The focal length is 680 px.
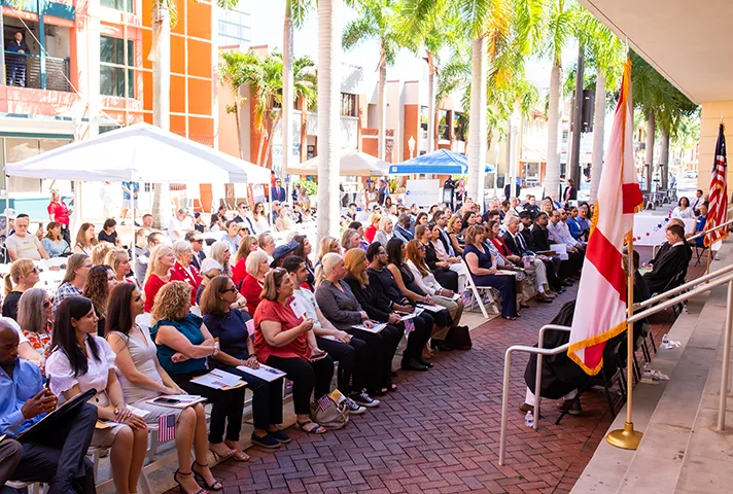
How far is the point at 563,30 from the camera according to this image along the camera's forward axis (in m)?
22.1

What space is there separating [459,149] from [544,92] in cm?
1232

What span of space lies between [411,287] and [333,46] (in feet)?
18.5

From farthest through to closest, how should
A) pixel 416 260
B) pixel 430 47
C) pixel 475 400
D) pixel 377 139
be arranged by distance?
pixel 377 139, pixel 430 47, pixel 416 260, pixel 475 400

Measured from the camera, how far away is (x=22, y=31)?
2506 centimetres

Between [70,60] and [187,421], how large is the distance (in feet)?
80.6

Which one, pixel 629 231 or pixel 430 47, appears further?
pixel 430 47

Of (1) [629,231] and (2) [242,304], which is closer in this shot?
(1) [629,231]

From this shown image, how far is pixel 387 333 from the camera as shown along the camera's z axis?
25.8 ft

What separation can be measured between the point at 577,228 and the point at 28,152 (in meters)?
18.7

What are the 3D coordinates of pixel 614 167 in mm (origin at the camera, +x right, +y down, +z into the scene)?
(2042, -658, 5641)

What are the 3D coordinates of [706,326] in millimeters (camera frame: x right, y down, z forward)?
(4591, 1077, 9227)

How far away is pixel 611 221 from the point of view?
5.60 metres

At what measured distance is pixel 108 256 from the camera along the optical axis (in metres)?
7.71

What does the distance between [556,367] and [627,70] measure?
9.23 ft

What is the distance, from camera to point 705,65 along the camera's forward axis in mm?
14172

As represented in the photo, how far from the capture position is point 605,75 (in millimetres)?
25281

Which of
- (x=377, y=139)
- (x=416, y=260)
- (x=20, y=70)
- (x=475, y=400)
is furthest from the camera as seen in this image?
(x=377, y=139)

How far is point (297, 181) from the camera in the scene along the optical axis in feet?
120

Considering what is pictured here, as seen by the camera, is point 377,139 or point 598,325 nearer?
point 598,325

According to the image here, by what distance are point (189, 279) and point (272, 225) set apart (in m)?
8.40

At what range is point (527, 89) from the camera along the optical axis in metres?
46.1

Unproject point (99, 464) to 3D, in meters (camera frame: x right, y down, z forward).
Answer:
(-2.13, 1.74, 5.45)
